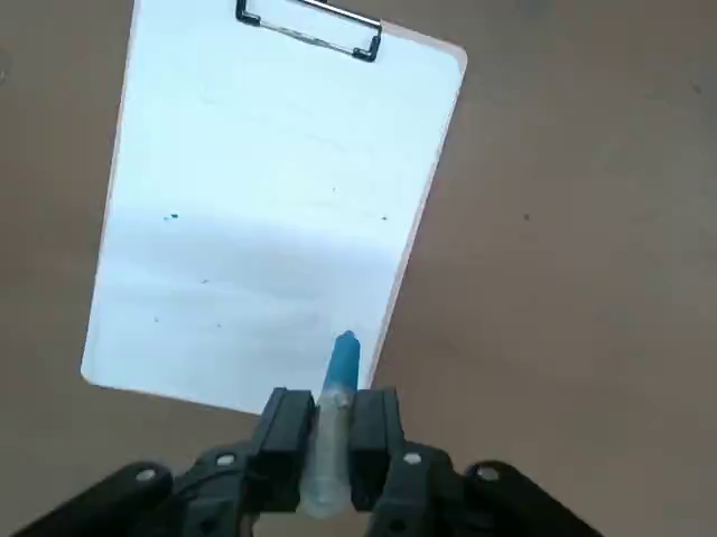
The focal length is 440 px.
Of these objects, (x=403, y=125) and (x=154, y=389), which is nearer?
(x=403, y=125)

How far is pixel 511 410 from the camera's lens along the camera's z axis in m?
0.388

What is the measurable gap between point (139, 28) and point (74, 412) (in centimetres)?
28.9

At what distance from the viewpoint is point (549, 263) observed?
0.356 metres

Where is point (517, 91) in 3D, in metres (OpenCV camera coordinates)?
(0.115, -0.135, 0.318)

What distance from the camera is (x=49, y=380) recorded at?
0.332m

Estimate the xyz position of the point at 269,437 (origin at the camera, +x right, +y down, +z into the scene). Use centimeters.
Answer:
(-2.4, 4.3, 11.2)

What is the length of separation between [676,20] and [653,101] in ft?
0.184

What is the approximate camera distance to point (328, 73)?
29.7cm

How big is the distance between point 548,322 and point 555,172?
0.126m

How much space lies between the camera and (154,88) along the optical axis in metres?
0.288

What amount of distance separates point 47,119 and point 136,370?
0.189m

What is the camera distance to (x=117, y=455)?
0.354 meters

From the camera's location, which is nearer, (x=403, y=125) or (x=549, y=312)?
(x=403, y=125)

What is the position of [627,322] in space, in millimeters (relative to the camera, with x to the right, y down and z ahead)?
(235, 44, 380)

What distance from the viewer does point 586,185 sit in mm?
343

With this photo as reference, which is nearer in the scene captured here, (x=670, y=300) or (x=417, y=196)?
(x=417, y=196)

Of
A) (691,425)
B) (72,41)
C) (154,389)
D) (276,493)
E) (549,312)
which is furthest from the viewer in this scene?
(691,425)

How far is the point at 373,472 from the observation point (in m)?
0.110

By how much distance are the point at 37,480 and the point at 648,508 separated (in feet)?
1.864

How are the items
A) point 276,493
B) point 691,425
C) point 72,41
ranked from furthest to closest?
point 691,425 > point 72,41 > point 276,493

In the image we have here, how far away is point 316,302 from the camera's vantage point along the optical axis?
0.339 meters

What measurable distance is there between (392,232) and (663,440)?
34.5cm
